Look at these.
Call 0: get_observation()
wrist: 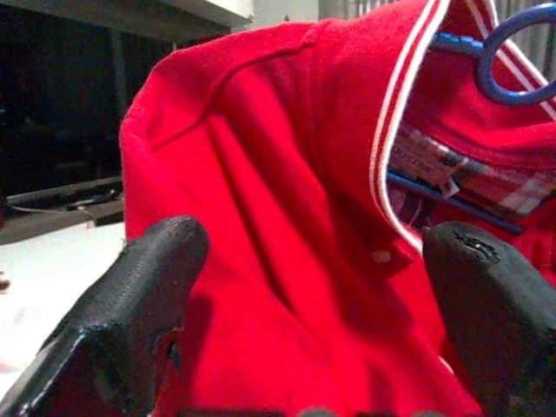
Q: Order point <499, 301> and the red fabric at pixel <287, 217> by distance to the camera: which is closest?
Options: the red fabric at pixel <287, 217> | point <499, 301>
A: point <499, 301>
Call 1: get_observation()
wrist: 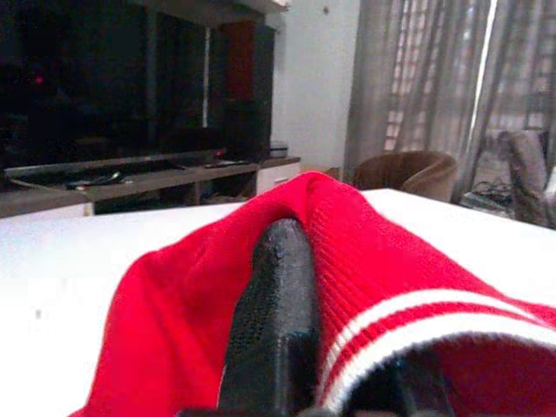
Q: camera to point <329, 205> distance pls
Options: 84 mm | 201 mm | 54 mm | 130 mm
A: 84 mm
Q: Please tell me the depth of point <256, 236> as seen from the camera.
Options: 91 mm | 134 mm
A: 91 mm
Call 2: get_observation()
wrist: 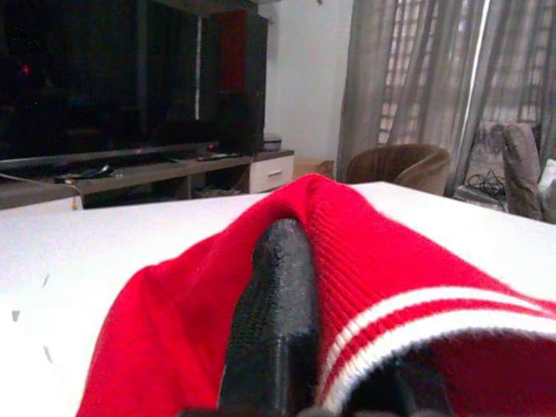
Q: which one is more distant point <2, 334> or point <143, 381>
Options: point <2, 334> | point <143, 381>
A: point <2, 334>
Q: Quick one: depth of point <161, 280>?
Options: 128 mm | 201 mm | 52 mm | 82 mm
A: 128 mm
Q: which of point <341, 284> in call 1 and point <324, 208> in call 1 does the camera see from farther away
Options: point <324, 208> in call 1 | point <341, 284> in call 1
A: point <324, 208> in call 1
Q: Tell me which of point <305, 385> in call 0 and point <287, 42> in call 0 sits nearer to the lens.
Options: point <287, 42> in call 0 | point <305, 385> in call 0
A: point <305, 385> in call 0
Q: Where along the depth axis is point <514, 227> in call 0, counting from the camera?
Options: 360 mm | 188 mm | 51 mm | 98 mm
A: 188 mm
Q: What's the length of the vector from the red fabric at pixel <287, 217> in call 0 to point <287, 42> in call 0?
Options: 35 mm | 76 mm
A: 76 mm
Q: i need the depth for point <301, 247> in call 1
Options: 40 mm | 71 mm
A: 71 mm
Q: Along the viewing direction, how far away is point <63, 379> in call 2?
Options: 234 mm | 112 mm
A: 234 mm
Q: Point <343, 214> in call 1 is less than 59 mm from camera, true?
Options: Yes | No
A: No
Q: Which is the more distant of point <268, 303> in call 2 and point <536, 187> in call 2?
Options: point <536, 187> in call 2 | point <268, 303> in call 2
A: point <536, 187> in call 2
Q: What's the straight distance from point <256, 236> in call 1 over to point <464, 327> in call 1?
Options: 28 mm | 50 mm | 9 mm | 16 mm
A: 50 mm
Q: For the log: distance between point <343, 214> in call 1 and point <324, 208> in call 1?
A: 6 mm
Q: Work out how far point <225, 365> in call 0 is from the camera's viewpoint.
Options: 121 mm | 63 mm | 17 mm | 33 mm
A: 121 mm
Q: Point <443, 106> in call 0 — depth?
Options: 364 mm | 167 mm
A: 167 mm
